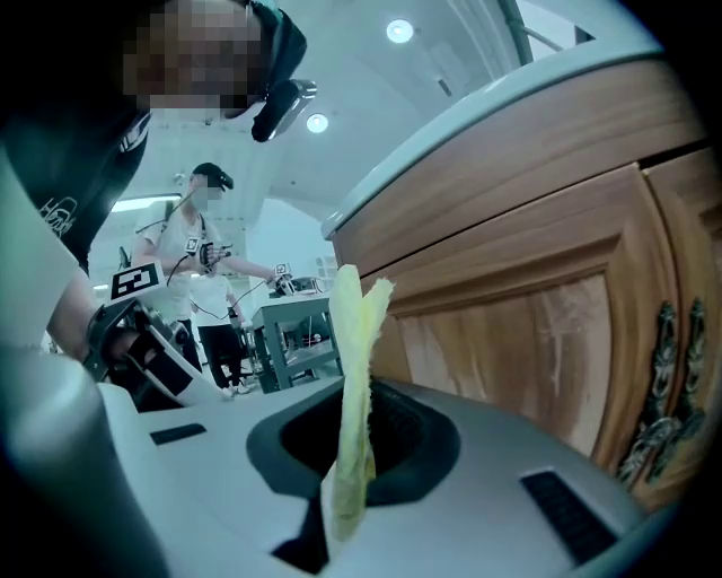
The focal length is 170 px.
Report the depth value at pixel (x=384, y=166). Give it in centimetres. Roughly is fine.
14cm or so.
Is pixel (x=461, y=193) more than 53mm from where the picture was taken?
Yes.
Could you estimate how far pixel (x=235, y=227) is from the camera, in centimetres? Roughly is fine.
283cm from the camera.
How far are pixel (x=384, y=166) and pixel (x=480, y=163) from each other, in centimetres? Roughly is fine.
They're about 9cm apart.
